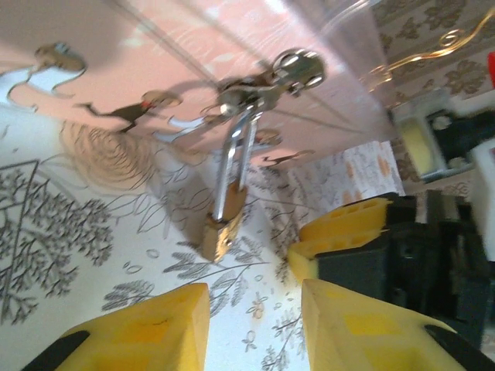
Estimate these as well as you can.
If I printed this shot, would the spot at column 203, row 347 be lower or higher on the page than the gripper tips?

Lower.

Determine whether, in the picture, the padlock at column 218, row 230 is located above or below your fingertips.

Above.

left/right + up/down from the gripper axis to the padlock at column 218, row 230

Left 15 millimetres / up 3 millimetres.

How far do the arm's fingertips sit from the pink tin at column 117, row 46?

79 millimetres.

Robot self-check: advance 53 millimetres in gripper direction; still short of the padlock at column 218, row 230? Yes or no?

No.

